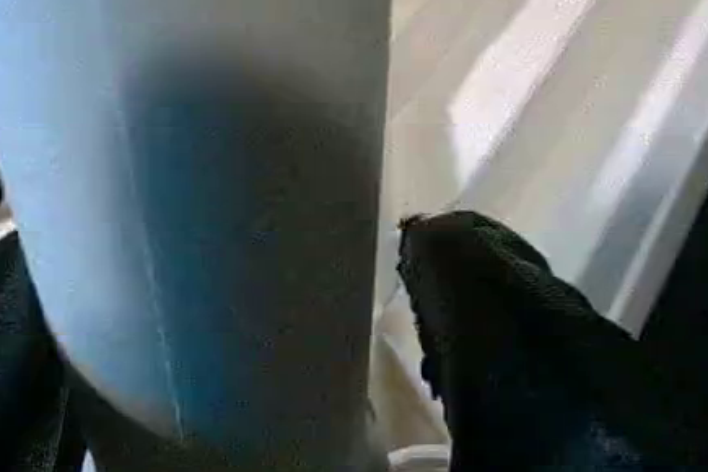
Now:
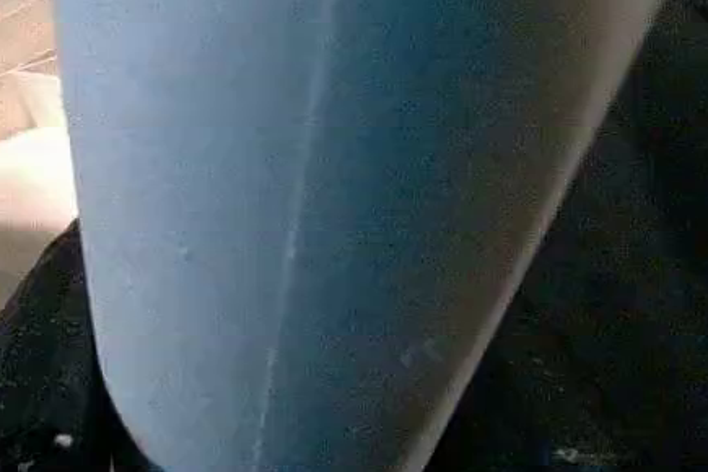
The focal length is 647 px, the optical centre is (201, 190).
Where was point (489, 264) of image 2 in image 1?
on the gripper
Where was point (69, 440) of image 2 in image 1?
on the gripper
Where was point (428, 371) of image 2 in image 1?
on the gripper
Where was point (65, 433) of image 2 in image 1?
on the gripper
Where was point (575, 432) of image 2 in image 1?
on the gripper
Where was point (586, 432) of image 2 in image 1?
on the gripper
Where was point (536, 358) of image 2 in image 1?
on the gripper
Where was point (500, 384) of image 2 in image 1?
on the gripper
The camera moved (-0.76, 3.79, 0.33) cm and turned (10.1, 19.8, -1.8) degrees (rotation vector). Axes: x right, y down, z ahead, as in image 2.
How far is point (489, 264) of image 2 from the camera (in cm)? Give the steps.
Same point in image 1: it moves with the camera, so can't triangulate
Depth by eye ~ 5.4 cm
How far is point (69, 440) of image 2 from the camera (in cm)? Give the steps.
Same point in image 1: it moves with the camera, so can't triangulate
Depth by eye ~ 6.5 cm
